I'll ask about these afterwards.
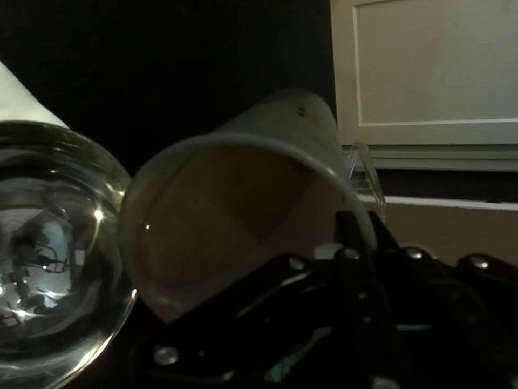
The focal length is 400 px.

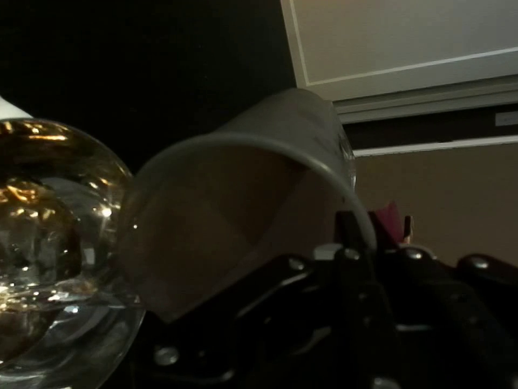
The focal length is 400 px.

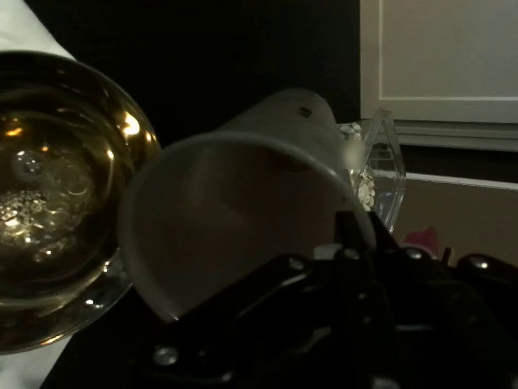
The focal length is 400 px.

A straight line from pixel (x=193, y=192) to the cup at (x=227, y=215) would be 2.8 centimeters long.
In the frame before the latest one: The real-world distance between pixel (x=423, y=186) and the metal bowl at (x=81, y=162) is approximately 87.3 centimeters.
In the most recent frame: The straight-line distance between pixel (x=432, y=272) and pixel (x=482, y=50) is 185.7 centimeters.
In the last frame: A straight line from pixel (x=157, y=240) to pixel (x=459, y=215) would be 100.8 centimeters long.
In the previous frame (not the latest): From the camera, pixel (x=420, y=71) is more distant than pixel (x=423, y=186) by 84.9 centimeters.
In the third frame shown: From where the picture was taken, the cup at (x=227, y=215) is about 22.9 centimeters away.
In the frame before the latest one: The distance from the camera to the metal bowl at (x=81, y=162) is 18.5 centimeters.
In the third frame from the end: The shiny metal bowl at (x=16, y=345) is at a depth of 18.7 centimeters.
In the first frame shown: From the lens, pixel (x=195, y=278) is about 20.1 centimeters away.
